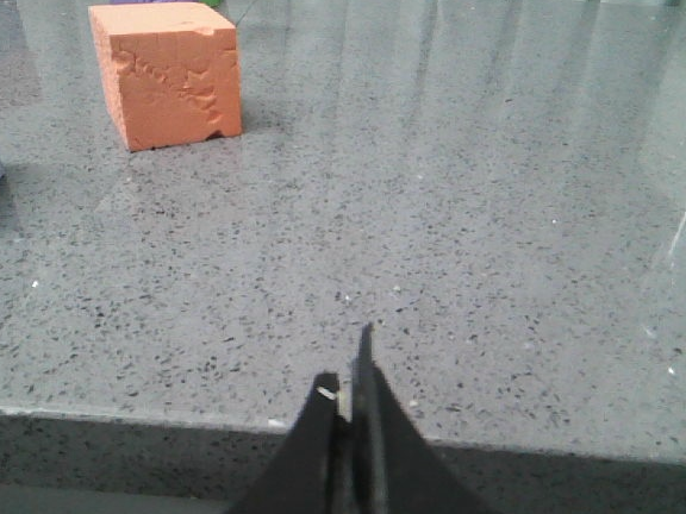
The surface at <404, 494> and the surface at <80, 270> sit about 7 inches from each other.
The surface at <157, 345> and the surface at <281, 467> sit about 5 inches from each other.
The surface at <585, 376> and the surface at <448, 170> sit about 6 inches from each other.
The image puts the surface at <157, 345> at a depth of 8 inches.
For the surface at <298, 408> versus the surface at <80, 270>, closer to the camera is the surface at <298, 408>.
